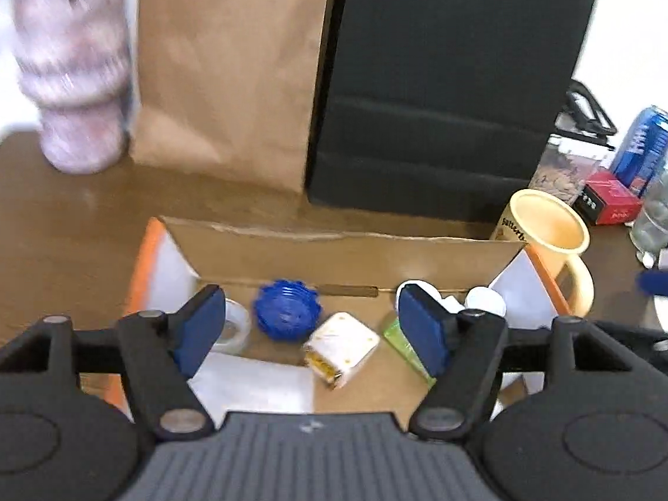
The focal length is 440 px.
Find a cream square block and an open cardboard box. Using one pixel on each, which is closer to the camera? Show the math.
Cream square block: pixel (342, 349), depth ≈ 30.4 cm
Open cardboard box: pixel (345, 252), depth ≈ 35.9 cm
Compare the depths: 30.4 < 35.9
Closer to the camera: cream square block
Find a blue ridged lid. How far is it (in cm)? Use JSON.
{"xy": [284, 310], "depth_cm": 33.6}
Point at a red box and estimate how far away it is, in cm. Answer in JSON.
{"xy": [609, 199], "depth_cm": 52.1}
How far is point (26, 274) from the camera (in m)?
0.339
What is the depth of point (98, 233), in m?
0.399
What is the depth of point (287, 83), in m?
0.442
